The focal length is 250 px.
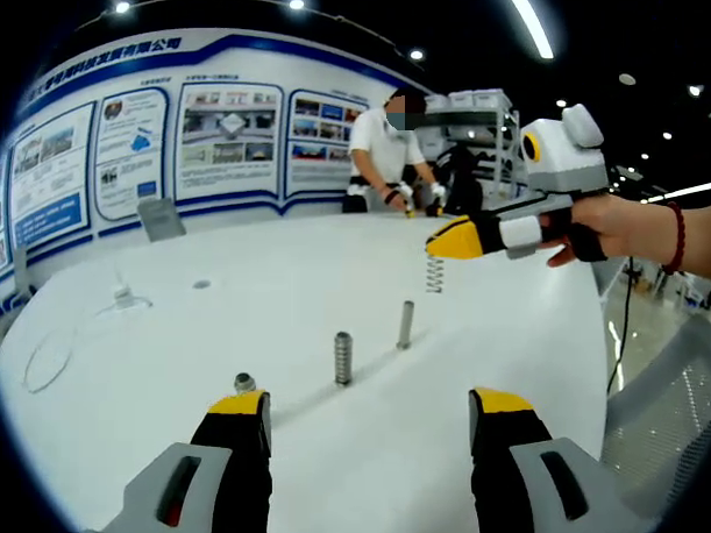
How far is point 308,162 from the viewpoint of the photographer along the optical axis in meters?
2.269

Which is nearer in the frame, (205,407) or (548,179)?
(548,179)

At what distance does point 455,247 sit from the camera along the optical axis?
186 millimetres

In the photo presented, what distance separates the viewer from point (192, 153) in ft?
5.040

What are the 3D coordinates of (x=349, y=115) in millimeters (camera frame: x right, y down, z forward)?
(-78, -1653, 2345)

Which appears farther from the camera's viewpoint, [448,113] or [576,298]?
[448,113]

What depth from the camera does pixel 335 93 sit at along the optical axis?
214.1 cm

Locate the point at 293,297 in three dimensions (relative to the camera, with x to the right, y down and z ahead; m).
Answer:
(-0.100, 0.049, 0.389)

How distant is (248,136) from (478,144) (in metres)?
3.202

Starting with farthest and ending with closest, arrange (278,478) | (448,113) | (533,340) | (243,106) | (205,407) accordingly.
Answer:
(448,113), (243,106), (533,340), (205,407), (278,478)

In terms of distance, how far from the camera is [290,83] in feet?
5.951

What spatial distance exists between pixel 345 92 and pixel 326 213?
1.397 meters

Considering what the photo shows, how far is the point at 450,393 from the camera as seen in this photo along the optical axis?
20.4 cm

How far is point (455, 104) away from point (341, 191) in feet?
5.245

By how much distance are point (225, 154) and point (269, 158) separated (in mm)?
424

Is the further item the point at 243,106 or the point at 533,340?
the point at 243,106

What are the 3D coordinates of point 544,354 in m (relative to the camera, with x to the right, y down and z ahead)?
(0.253, 0.116, 0.245)

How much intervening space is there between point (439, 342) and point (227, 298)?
13.09 inches

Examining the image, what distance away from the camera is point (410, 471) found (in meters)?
0.129

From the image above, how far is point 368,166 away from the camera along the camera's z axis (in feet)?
4.218

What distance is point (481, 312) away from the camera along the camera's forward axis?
35.8cm

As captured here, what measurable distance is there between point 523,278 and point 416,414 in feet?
1.656

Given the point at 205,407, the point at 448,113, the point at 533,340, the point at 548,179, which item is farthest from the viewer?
the point at 448,113
